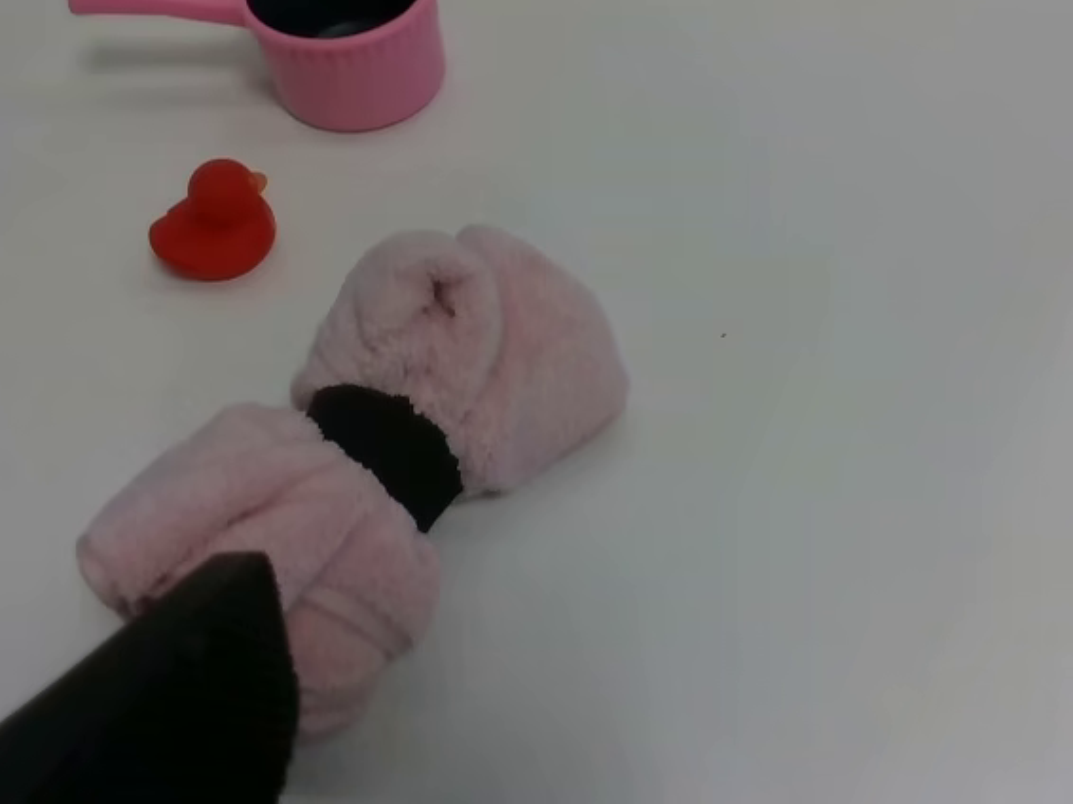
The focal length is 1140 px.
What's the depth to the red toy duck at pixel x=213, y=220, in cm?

around 46.7 centimeters

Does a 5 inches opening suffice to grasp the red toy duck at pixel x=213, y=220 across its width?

yes

